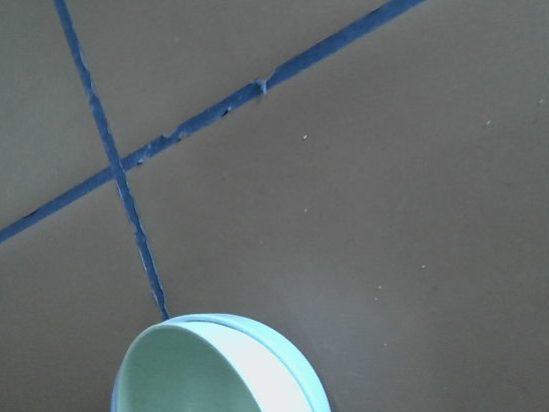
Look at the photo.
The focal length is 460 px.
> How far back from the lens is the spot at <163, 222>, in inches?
About 12.9 in
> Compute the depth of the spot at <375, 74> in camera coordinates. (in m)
About 0.265 m
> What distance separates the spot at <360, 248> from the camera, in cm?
About 27.1 cm
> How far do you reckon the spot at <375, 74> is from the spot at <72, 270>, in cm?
About 26.8 cm
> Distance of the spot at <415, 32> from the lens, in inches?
About 10.0 in
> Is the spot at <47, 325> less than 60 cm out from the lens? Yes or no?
Yes
